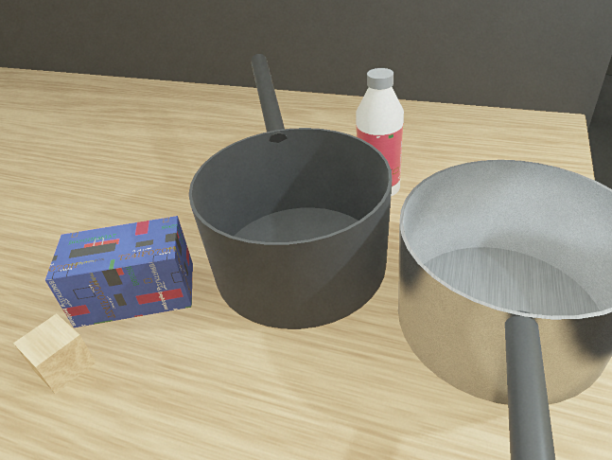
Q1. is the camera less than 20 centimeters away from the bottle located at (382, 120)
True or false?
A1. False

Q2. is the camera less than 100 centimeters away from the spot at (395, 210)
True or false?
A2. True

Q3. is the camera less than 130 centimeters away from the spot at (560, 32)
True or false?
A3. True

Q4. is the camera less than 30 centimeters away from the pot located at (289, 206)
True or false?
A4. False

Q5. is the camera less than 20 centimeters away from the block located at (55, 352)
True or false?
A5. False

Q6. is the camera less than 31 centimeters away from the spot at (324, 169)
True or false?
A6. False

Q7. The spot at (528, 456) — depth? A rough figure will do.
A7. 24 centimeters

